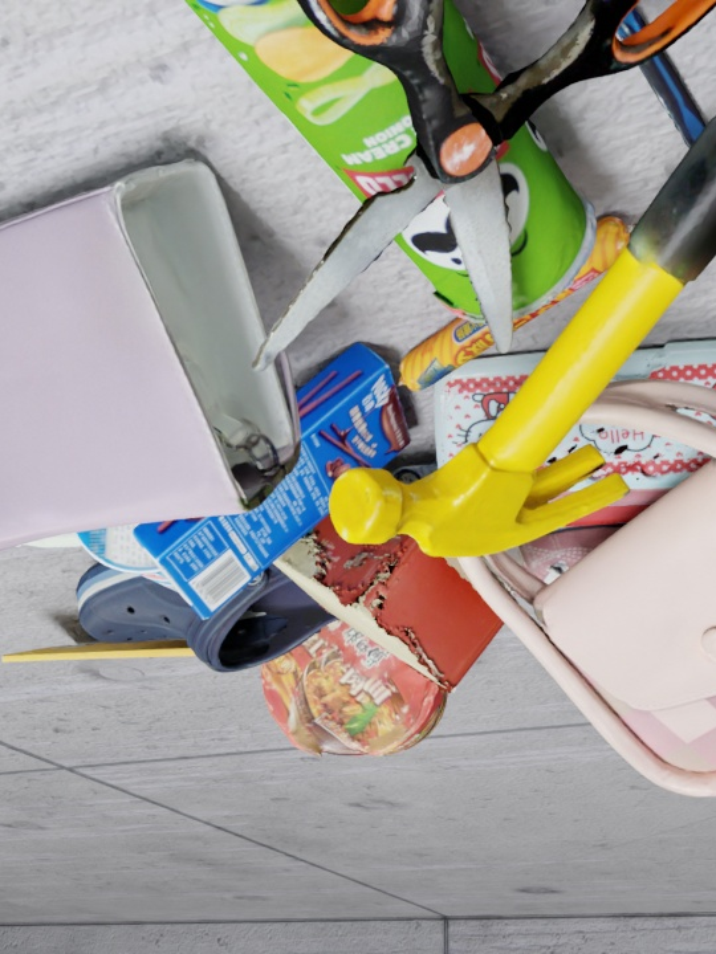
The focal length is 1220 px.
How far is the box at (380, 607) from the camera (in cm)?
70.4
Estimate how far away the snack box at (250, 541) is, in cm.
65.4
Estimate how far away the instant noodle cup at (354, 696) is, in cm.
94.0
